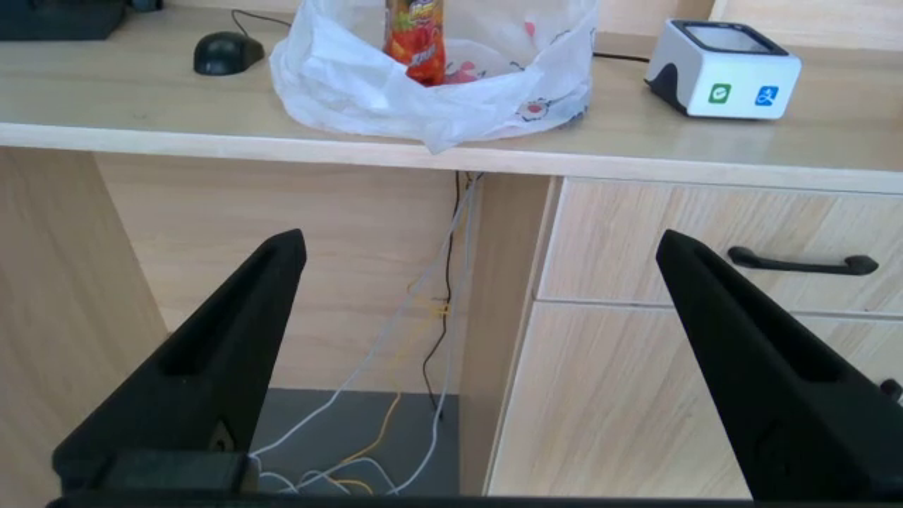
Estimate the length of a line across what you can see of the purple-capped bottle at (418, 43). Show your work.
Actual size ≈ 5.6 cm
Edge pixels: (385, 43), (443, 43)
Apparent size = 443 - 385 = 58 px
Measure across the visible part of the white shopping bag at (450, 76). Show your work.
Actual size ≈ 28.7 cm
Edge pixels: (273, 76), (589, 76)
Apparent size = 589 - 273 = 316 px
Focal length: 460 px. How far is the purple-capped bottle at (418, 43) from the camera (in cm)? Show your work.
Depth = focal length · actual size / apparent size = 460 · 5.6 / 58 = 44.4 cm
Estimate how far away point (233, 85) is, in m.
0.451
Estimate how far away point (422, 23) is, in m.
0.430
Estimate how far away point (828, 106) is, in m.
0.498
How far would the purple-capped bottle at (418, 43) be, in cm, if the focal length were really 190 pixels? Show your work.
Depth = focal length · actual size / apparent size = 190 · 5.6 / 58 = 18.3 cm
